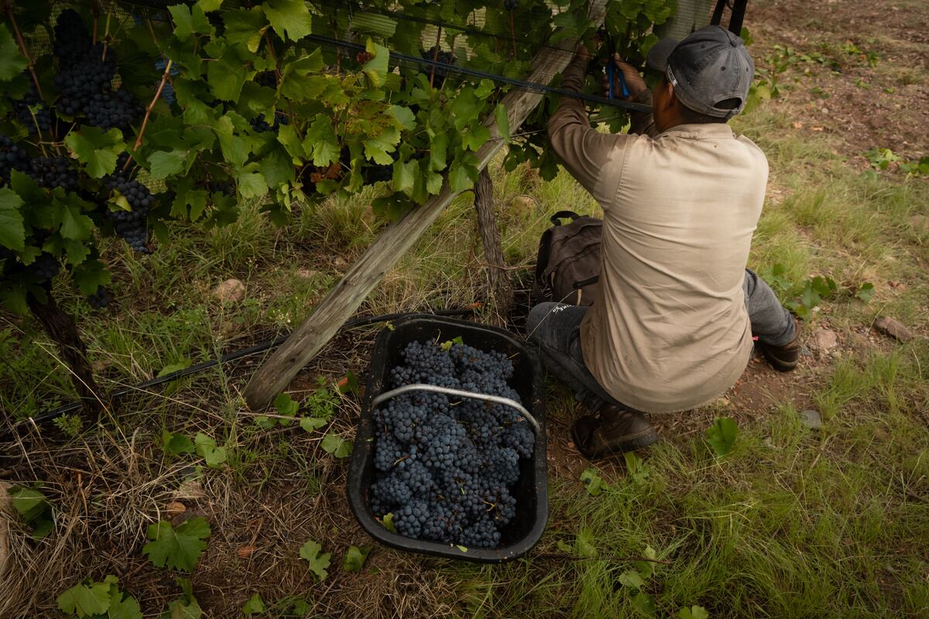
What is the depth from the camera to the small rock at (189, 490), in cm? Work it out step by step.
Edge pixels: (173, 494), (204, 492)
Real span parallel to the image plane ≈ 10.3 cm
Span in the image = √((204 − 173)² + (494 − 492)²) = 31 px
Focal length ≈ 620 px
Distance = focal length × real span ÷ span in the image = 620 × 10.3 ÷ 31 = 206.0 cm
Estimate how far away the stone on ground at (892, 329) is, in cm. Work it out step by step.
Edge pixels: (875, 320), (912, 338)
Real span parallel to the image plane ≈ 21.3 cm
Span in the image = √((912 − 875)² + (338 − 320)²) = 41 px
Distance = focal length × real span ÷ span in the image = 620 × 21.3 ÷ 41 = 322.1 cm
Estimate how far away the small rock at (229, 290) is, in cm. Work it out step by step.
Edge pixels: (213, 290), (245, 290)
Real span parallel to the image plane ≈ 14.4 cm
Span in the image = 245 − 213 = 32 px
Distance = focal length × real span ÷ span in the image = 620 × 14.4 ÷ 32 = 279.0 cm
